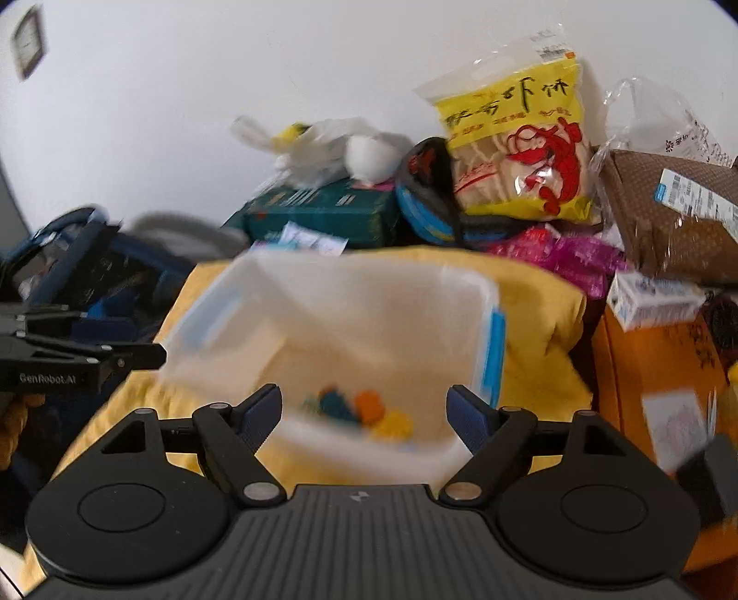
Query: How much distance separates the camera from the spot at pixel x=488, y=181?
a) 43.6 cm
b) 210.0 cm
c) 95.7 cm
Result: a
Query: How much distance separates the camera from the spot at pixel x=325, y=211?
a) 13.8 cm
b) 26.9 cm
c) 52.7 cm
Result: c
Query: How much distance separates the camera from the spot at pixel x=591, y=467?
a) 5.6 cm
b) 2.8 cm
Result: a
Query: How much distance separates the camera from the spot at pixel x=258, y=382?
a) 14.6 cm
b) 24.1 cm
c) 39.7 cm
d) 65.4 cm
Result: c
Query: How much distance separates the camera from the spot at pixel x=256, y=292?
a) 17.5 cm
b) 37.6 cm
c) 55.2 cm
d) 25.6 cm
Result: b
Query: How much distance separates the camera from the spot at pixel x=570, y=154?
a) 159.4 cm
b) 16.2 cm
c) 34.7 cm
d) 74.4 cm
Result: c
